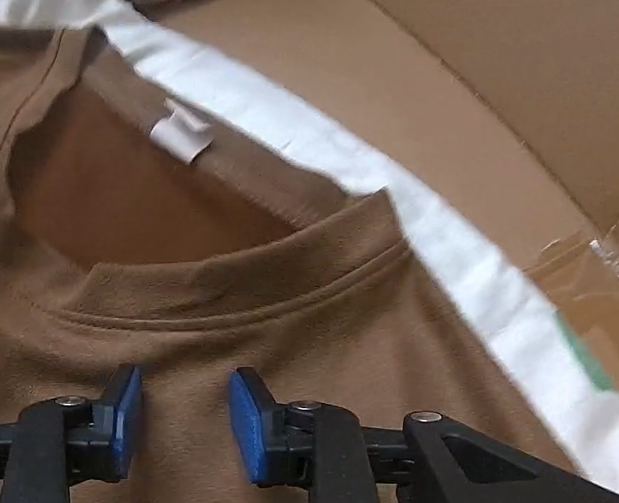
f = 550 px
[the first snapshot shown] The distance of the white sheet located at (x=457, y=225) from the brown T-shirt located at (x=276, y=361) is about 4 inches.
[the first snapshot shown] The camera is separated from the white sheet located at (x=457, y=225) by 9 inches.
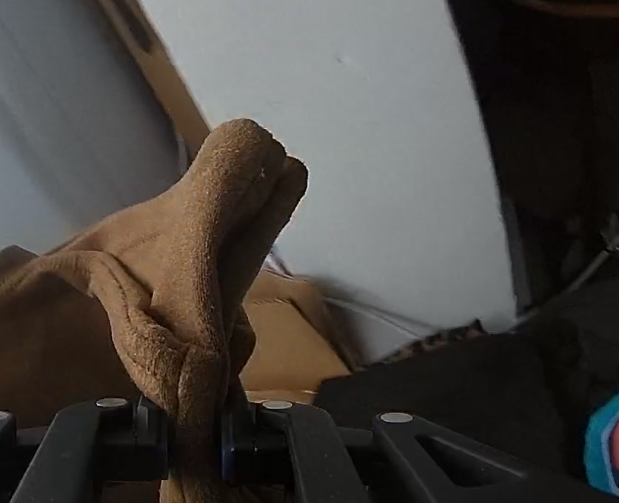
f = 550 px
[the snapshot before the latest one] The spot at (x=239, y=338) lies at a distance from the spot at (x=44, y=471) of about 4 inches.
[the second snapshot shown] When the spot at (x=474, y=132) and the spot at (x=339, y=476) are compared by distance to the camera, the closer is the spot at (x=339, y=476).
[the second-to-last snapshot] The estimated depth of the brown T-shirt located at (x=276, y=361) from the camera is 6 inches.
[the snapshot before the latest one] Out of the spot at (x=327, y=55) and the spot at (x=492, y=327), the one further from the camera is the spot at (x=327, y=55).
